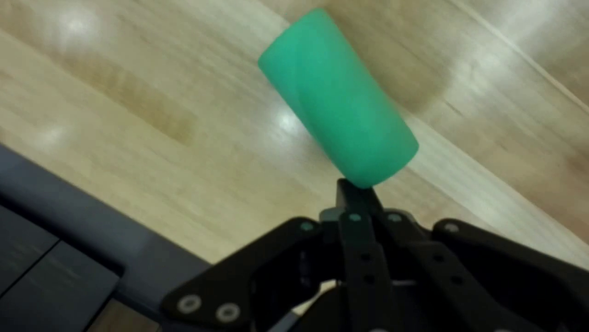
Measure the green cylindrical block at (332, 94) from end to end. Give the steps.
Actual size ≈ 7.5 cm
Endpoints: (285, 30), (392, 174)
Size in pixels = sqrt((392 - 285)^2 + (174 - 30)^2) = 179 px
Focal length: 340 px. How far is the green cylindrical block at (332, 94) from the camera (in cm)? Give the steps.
Distance = focal length * actual size / size in pixels = 340 * 7.5 / 179 = 14.2 cm
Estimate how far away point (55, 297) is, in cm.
172.7
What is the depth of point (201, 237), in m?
0.276
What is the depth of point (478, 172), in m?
0.200
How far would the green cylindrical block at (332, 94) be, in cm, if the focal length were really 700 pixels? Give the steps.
Distance = focal length * actual size / size in pixels = 700 * 7.5 / 179 = 29.3 cm
